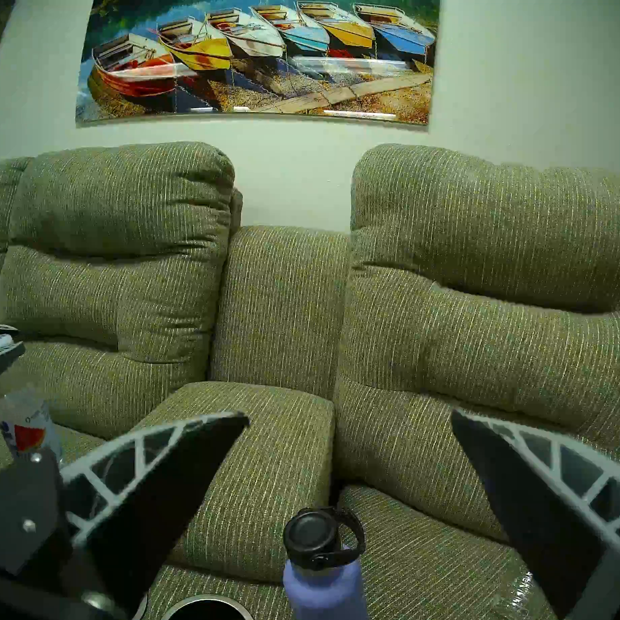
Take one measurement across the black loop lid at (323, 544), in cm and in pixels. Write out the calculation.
Physical span ≈ 4.9 cm
Edge pixels: (322, 508), (325, 568)
Span in the image = √((325 − 322)² + (568 − 508)²) = 60 px
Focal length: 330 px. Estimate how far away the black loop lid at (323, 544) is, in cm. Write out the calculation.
Depth = focal length × physical span ÷ span in the image = 330 × 4.9 ÷ 60 = 27.0 cm
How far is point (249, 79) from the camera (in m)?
0.872
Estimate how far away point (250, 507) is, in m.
0.367
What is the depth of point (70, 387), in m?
0.625
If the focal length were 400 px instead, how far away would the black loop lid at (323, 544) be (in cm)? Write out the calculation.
Depth = focal length × physical span ÷ span in the image = 400 × 4.9 ÷ 60 = 32.7 cm
